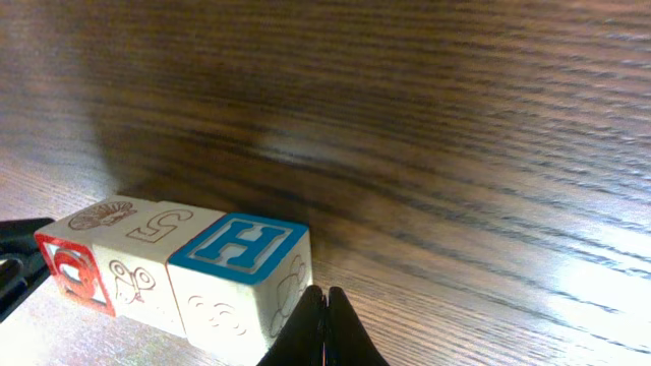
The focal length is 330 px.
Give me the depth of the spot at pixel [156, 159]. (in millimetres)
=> About 119 millimetres.
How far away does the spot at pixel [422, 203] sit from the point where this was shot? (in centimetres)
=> 8.6 centimetres or so.
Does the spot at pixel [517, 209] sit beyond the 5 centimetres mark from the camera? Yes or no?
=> yes
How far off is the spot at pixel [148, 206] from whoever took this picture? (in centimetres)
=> That's 11.8 centimetres.
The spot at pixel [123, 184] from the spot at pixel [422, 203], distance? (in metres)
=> Roughly 0.116 metres in a straight line.
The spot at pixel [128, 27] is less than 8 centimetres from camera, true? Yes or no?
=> no
